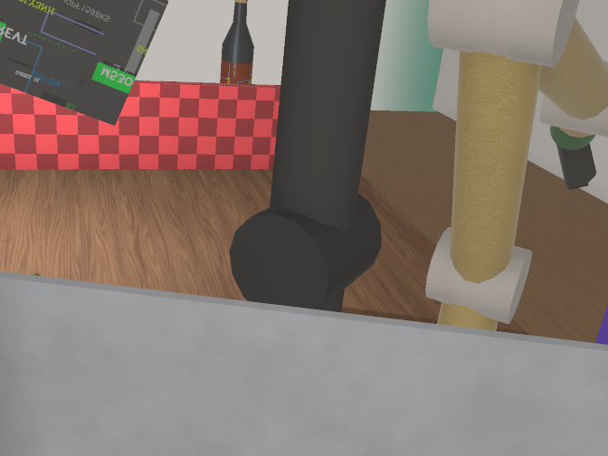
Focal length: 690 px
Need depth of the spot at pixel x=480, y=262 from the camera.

Roughly 19.5 inches from the viewpoint.

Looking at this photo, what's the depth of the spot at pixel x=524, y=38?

I'd say 13.6 inches.

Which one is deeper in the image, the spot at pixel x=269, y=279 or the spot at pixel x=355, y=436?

The spot at pixel x=269, y=279 sits farther back.

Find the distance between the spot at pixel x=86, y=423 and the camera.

Maybe 16.9 inches.

